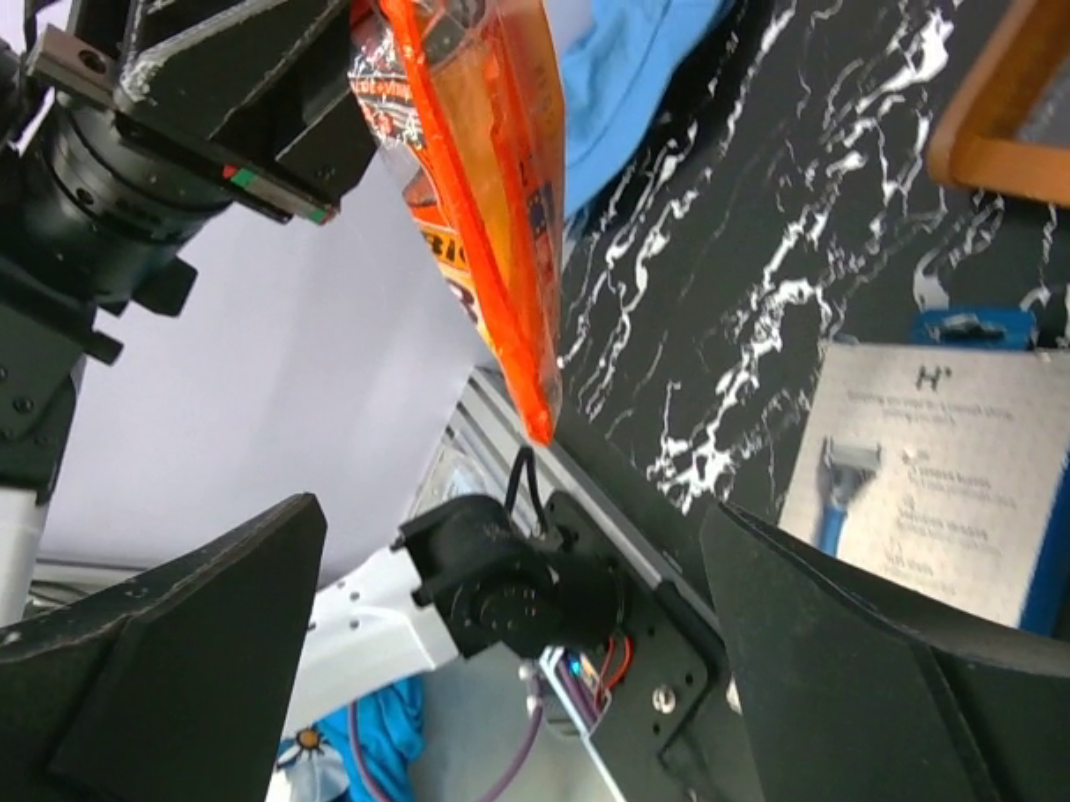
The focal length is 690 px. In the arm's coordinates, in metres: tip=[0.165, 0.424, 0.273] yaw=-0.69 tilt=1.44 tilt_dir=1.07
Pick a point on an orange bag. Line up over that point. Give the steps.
Orange bag: at (453, 78)
Where the gripper would land: (1029, 635)
Gap right in the image ≈ 0.042 m (as if seen from straight overhead; perspective puts the point's pixel left of the landing spot)
Gap up in the image ≈ 0.068 m
Image right, in the arm's axes = (cos(yaw), sin(yaw)) = (cos(-0.69), sin(-0.69)) = (0.771, -0.637)
Image up, in the arm's axes = (-sin(yaw), cos(yaw)) = (0.637, 0.771)
Move = gap right × image right + gap up × image up = 0.042 × (0.771, -0.637) + 0.068 × (0.637, 0.771) = (0.076, 0.026) m
Target = tip + move = (0.165, 0.424) + (0.076, 0.026) = (0.241, 0.450) m
Distance to move = √(0.076² + 0.026²) = 0.080 m
Lined up before moving (within 0.02 m)? 0.080 ≥ 0.02, so no
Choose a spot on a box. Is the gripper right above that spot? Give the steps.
Box: at (931, 471)
Where the gripper would land: (1029, 635)
Gap right in the image ≈ -0.001 m
Gap up in the image ≈ 0.064 m
Image right, in the arm's axes = (cos(yaw), sin(yaw)) = (cos(-0.69), sin(-0.69)) = (0.771, -0.637)
Image up, in the arm's axes = (-sin(yaw), cos(yaw)) = (0.637, 0.771)
Move = gap right × image right + gap up × image up = -0.001 × (0.771, -0.637) + 0.064 × (0.637, 0.771) = (0.040, 0.050) m
Target = tip + move = (0.165, 0.424) + (0.040, 0.050) = (0.205, 0.474) m
Distance to move = √(0.040² + 0.050²) = 0.064 m
Lined up (within 0.02 m)? 0.064 ≥ 0.02, so no
